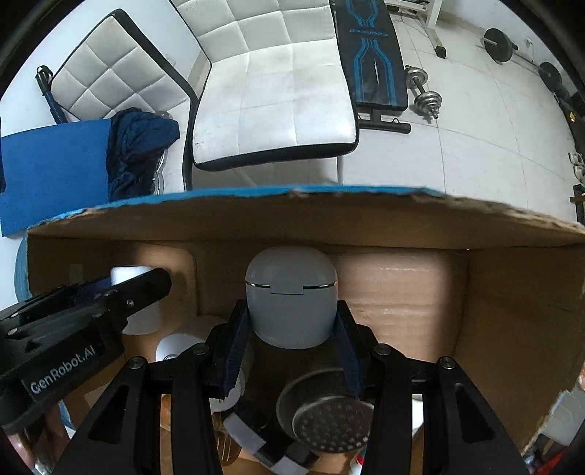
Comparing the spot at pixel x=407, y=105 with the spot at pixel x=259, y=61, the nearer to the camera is the spot at pixel x=259, y=61.
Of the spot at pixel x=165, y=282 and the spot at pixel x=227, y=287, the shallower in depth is the spot at pixel x=165, y=282.
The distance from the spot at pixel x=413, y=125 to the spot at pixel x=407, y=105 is four inches.
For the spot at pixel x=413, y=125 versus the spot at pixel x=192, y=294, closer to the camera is the spot at pixel x=192, y=294.
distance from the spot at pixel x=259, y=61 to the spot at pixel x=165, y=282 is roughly twenty-six inches
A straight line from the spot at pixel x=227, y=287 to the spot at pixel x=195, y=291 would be one inch long.
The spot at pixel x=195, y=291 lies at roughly six inches from the camera.
